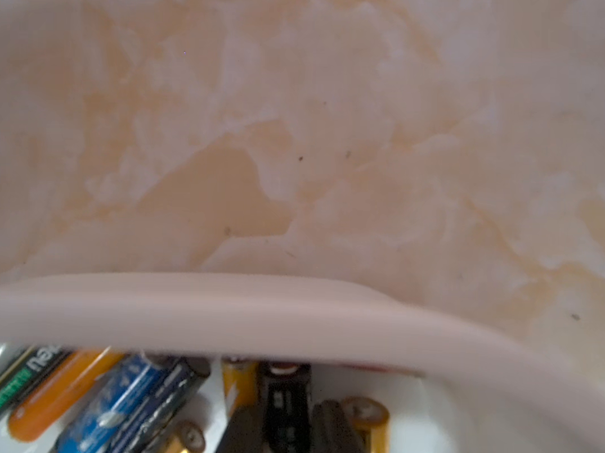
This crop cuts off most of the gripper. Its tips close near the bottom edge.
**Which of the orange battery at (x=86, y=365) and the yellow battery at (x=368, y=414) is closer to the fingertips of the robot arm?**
yellow battery

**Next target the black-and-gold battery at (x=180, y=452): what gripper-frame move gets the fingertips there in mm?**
left 28, down 9, forward 1

